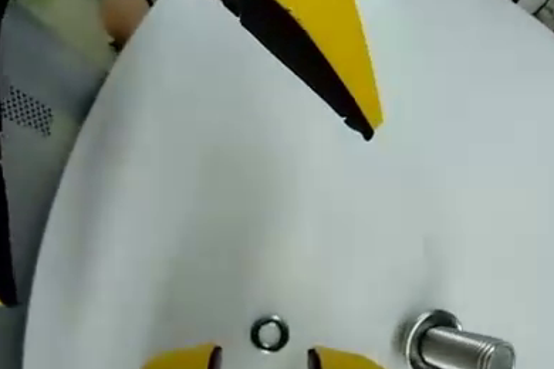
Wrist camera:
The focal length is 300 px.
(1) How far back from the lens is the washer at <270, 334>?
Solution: 14.3cm.
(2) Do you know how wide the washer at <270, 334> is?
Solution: 1.9cm.
